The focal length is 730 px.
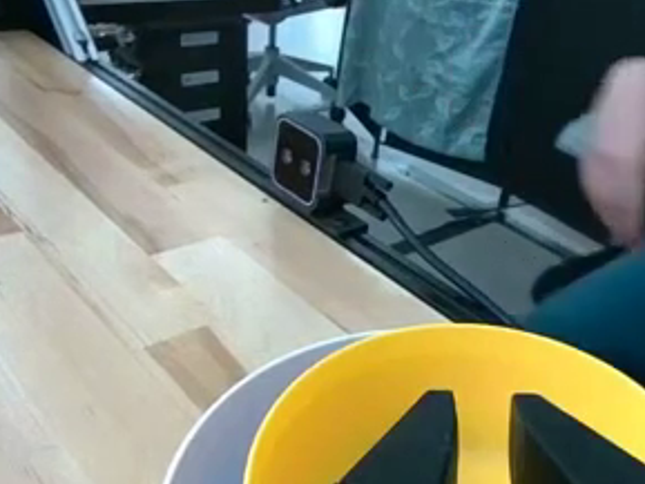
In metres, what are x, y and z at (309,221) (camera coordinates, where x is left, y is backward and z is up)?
(0.007, -0.454, 0.012)

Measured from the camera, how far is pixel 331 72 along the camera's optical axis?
348.3cm

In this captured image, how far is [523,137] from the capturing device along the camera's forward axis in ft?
7.917

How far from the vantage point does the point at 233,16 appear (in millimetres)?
891

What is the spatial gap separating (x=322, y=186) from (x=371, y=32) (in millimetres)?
2594

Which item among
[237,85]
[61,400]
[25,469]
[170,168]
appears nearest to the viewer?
[25,469]

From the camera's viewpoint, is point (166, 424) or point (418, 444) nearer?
point (418, 444)

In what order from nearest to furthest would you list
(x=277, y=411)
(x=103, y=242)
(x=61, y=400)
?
1. (x=277, y=411)
2. (x=61, y=400)
3. (x=103, y=242)

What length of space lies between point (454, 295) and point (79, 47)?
0.472m

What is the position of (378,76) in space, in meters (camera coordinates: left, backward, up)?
(-0.231, -2.937, 0.649)

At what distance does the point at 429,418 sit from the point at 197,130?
507mm

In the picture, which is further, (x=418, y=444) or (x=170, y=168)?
(x=170, y=168)

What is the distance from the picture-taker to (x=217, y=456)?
0.697ft

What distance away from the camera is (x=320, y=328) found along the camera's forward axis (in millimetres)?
359

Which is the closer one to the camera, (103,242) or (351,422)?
(351,422)

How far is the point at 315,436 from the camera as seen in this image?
20.1cm

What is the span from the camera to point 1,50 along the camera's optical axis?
0.715m

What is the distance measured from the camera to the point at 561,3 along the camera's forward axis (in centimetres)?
220.7

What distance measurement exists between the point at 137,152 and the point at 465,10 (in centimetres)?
219.9

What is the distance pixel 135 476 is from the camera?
0.274 meters

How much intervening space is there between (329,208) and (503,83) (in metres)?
2.142

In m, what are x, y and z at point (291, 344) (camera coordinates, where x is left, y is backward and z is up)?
(0.014, -0.347, -0.049)

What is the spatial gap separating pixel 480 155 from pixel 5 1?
6.631ft
